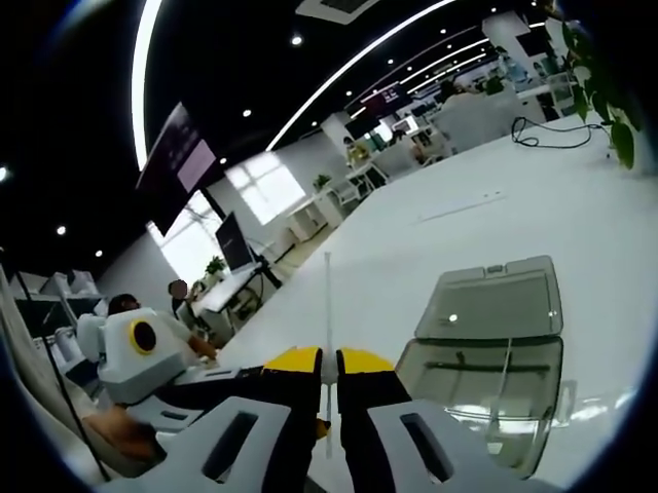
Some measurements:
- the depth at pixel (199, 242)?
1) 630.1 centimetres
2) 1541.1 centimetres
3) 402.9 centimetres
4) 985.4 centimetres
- 3
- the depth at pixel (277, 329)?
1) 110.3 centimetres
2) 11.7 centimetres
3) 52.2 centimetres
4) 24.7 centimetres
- 3
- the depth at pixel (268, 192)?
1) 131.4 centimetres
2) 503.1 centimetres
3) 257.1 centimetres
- 2
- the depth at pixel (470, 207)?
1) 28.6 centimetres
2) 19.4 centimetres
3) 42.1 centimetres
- 3
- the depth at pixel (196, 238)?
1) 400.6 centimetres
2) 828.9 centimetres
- 1
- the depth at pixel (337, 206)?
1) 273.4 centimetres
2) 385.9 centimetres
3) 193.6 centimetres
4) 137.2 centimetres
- 2
